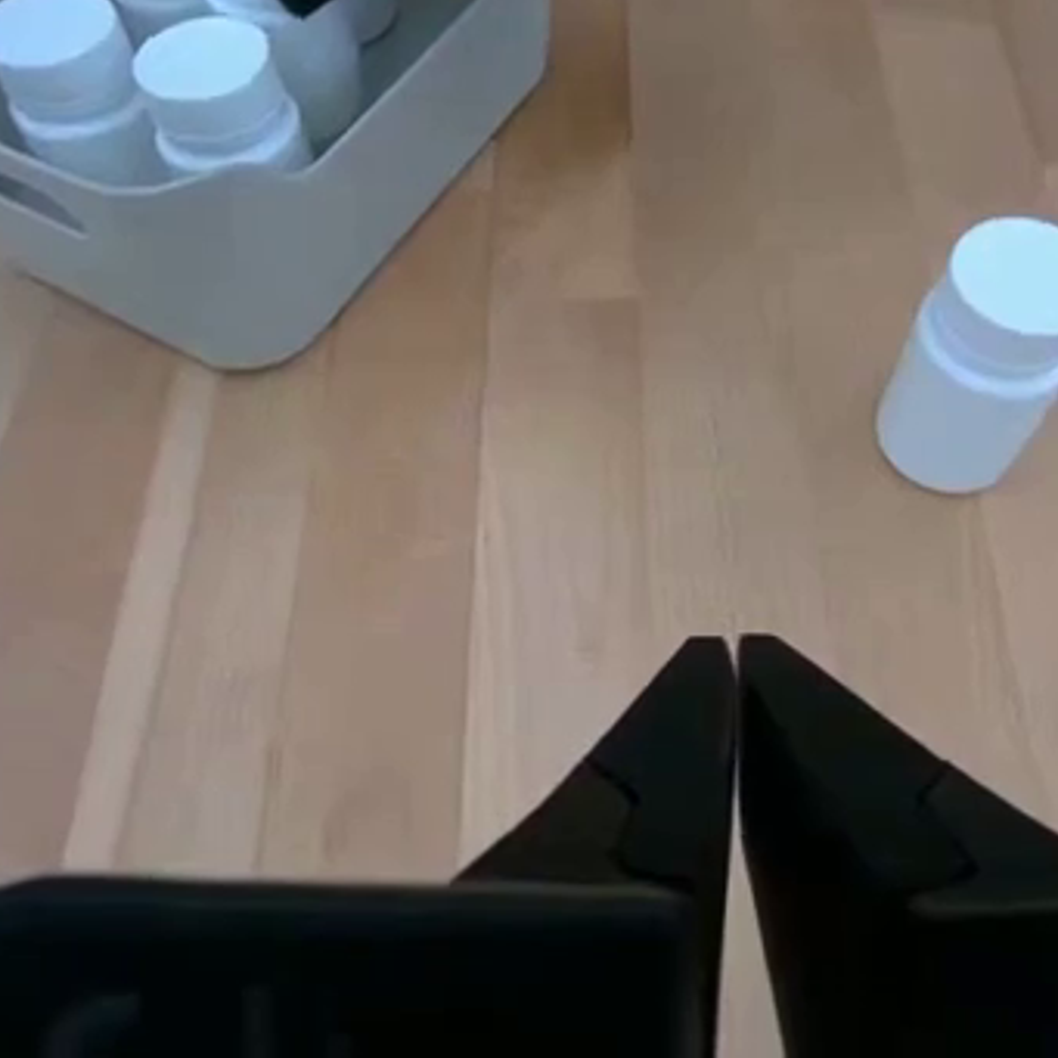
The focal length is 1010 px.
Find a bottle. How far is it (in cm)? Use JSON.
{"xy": [1009, 311], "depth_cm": 22.4}
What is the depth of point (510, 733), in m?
0.25
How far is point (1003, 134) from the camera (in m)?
0.35
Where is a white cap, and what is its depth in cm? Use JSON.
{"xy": [51, 29], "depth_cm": 26.6}
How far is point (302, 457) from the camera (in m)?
0.29
